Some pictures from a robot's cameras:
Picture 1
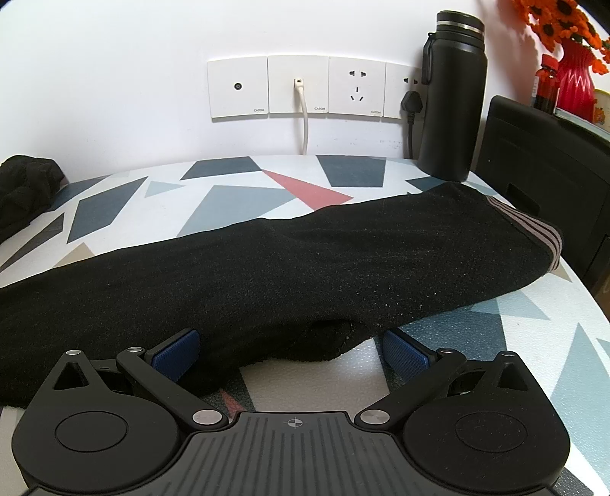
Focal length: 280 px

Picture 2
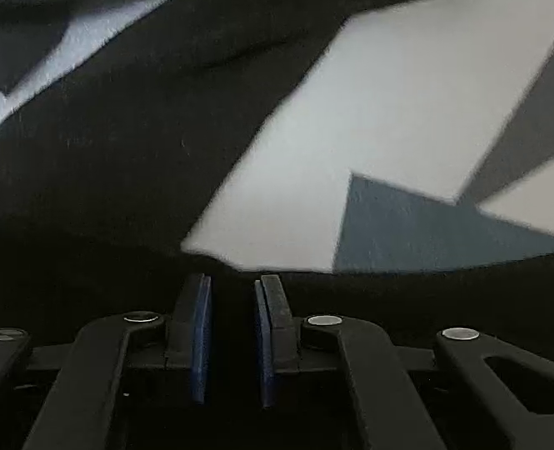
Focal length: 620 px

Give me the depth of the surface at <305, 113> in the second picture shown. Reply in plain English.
0.225 meters or so.
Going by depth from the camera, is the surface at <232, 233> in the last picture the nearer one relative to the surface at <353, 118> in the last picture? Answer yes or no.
yes
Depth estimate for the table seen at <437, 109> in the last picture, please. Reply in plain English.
Somewhere near 0.231 meters.
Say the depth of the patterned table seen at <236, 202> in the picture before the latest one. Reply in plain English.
Maybe 0.292 meters.
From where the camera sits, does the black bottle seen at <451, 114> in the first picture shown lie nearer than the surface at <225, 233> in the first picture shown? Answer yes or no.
no
